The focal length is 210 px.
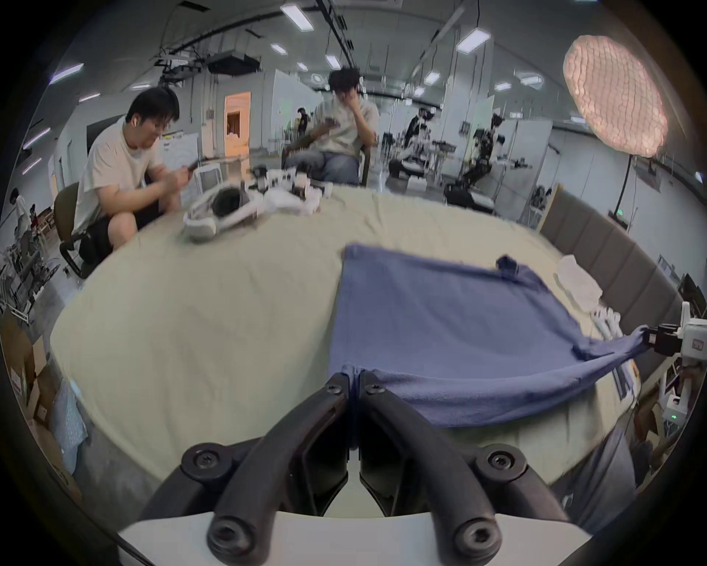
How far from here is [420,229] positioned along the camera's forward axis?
652mm

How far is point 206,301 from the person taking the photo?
0.313m

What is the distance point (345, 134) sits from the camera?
1.240 metres

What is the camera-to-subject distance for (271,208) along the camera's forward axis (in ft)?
2.066

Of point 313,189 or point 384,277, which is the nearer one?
point 384,277

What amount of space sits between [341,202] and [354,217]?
0.146 metres

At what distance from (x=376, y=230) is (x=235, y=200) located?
1.413 feet

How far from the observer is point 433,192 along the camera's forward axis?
3.190 m

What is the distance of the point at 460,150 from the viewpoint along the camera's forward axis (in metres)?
4.364

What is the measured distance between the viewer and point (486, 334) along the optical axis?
329 mm

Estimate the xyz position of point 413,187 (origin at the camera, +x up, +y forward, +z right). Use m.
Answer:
(1.614, 3.166, 0.991)

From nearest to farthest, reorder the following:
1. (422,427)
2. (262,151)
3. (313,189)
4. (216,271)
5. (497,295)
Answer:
1. (422,427)
2. (216,271)
3. (497,295)
4. (313,189)
5. (262,151)

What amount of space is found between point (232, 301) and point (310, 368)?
187 millimetres

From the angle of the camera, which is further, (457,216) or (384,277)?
(457,216)

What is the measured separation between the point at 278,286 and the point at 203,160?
7.691m

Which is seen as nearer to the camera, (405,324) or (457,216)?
(405,324)

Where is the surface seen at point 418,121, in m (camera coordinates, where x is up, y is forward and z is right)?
(3.042, 3.014, 1.213)

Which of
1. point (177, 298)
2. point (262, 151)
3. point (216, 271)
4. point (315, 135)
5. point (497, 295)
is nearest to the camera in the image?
point (177, 298)

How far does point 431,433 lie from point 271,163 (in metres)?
5.328

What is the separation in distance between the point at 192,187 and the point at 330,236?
2.434 meters

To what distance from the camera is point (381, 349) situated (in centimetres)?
28.9

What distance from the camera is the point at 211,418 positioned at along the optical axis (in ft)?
0.573

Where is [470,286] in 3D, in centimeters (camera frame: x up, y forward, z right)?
(-0.6, 43.9, 27.1)
